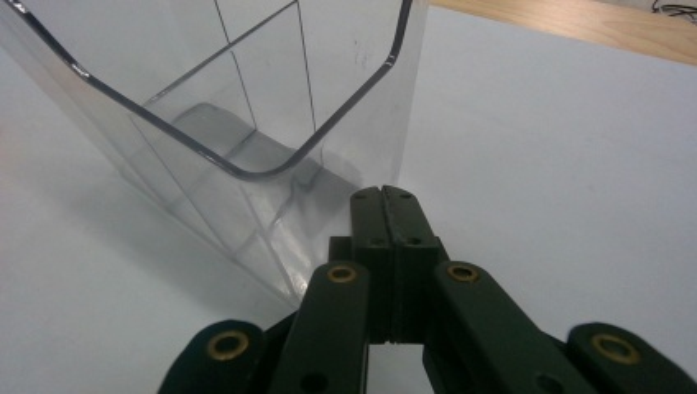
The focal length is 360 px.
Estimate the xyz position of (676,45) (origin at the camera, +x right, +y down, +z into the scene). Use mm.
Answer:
(233, -108, 253)

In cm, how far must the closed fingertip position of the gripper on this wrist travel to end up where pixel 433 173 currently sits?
6.9

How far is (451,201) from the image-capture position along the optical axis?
16.2cm

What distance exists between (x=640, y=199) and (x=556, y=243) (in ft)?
0.16

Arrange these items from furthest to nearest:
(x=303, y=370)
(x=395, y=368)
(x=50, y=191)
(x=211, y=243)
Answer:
1. (x=50, y=191)
2. (x=211, y=243)
3. (x=395, y=368)
4. (x=303, y=370)

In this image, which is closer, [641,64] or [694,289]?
[694,289]

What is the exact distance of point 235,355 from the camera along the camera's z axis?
0.179 feet

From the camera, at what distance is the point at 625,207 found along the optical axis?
0.16 meters

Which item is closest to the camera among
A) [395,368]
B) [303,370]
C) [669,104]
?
[303,370]

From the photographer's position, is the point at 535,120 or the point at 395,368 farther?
the point at 535,120

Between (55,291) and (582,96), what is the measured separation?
27.2cm

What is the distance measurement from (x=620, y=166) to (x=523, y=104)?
56 mm

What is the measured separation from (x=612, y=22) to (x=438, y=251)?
30.3 centimetres

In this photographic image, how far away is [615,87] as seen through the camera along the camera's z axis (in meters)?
0.20

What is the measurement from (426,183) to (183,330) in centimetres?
11.9

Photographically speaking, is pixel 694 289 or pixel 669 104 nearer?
pixel 694 289

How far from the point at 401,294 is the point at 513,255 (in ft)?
0.29

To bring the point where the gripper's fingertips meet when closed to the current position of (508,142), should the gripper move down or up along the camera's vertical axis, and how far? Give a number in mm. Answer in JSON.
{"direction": "up", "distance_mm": 34}

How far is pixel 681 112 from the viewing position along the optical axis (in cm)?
18.9

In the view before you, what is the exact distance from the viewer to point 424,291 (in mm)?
77

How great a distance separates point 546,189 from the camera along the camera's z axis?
0.16 metres

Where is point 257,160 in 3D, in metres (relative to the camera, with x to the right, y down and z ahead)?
(-0.047, -0.019, 0.186)

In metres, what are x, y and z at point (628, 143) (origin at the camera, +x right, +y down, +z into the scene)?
(0.141, -0.027, 0.178)

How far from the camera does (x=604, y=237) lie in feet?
0.49

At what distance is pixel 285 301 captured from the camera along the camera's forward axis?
0.422ft

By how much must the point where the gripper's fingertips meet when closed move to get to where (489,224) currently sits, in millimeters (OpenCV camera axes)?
(52, 5, 42)

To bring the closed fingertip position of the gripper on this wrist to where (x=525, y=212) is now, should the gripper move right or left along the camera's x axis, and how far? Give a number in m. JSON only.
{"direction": "right", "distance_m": 0.070}
